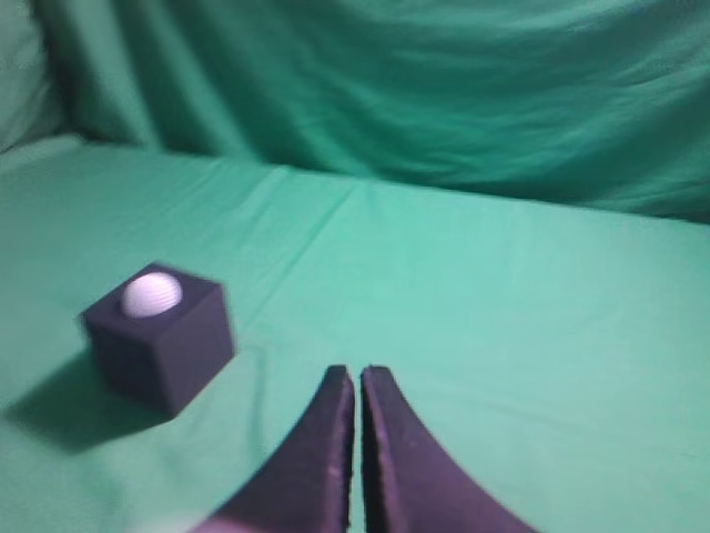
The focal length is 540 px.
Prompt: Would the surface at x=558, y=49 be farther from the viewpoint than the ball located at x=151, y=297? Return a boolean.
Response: True

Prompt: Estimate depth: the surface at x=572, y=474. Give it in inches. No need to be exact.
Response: Around 15 inches

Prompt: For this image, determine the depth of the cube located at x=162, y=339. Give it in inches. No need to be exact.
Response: Around 16 inches

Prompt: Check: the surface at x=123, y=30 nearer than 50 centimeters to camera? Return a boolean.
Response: False

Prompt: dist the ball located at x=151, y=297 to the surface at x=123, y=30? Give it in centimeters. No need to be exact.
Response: Around 60 centimeters

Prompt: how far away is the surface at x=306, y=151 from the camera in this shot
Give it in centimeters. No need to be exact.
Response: Around 83 centimeters

